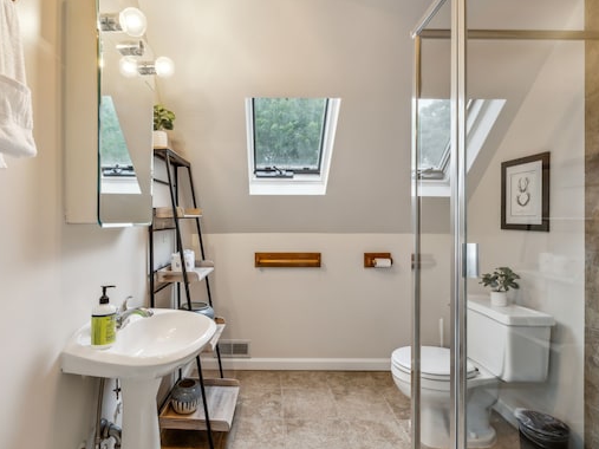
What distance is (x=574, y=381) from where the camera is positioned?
161 cm

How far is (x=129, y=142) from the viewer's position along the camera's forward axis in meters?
1.36

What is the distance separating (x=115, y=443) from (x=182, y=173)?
5.67ft

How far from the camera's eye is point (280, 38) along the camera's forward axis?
1.93 meters

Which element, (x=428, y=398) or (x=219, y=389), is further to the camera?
(x=219, y=389)

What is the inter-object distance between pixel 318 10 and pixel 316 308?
2.07 meters

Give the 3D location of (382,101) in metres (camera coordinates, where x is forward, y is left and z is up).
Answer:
(2.24, -0.51, 0.77)

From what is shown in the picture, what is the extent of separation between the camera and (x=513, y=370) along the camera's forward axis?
174 cm

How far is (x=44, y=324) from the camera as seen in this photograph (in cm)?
96

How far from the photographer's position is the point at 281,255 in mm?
2792

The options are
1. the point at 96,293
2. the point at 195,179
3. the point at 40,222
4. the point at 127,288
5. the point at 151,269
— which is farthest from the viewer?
the point at 195,179

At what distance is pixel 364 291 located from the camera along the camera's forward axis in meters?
2.88

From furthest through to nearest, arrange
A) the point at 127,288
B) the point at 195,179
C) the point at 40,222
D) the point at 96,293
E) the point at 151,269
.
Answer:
the point at 195,179
the point at 151,269
the point at 127,288
the point at 96,293
the point at 40,222

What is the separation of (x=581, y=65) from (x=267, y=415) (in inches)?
93.2

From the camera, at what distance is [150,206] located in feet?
5.35

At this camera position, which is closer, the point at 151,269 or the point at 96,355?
the point at 96,355

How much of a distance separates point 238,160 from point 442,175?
4.59ft

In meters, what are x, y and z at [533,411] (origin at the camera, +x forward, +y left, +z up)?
(1.69, -1.07, -0.87)

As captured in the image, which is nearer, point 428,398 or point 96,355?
point 96,355

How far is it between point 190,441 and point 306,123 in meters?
2.15

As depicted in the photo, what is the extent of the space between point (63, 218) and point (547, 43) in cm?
209

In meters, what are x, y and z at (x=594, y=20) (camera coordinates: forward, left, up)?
(1.52, -1.17, 0.81)

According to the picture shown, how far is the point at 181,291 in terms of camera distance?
259cm
